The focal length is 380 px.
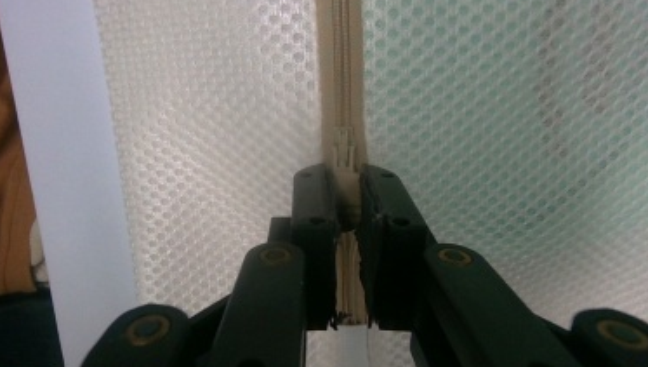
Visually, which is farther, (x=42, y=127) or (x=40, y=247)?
(x=40, y=247)

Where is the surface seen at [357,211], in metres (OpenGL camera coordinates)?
(0.009, -0.008, -0.105)

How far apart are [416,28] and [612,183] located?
8.8 cm

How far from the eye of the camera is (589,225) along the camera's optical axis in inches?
5.55

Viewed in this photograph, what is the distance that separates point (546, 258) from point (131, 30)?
17.1 centimetres

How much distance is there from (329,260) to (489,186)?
0.08m

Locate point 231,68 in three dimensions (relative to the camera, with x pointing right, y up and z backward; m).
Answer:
(-0.031, 0.039, -0.127)

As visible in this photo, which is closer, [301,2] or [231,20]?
[301,2]

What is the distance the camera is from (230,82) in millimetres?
128

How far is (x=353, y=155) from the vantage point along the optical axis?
0.360 feet

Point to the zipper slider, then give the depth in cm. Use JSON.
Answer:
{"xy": [343, 159], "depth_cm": 11.0}

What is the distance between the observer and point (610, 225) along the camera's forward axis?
5.54 inches

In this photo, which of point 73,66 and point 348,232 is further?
point 73,66

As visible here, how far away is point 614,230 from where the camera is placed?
141mm

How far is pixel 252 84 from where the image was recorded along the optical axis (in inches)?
5.03

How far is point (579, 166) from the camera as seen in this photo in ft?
0.45

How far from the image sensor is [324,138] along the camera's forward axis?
0.377ft

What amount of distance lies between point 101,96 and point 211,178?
0.05 metres
